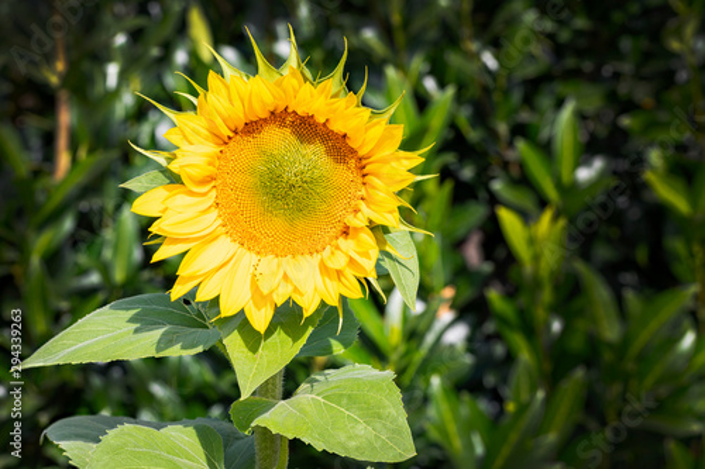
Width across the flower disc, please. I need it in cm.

10.5 cm

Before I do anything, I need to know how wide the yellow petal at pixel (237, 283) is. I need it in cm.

1.6 cm

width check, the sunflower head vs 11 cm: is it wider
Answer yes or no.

yes

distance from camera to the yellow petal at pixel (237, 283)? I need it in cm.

69.5 cm

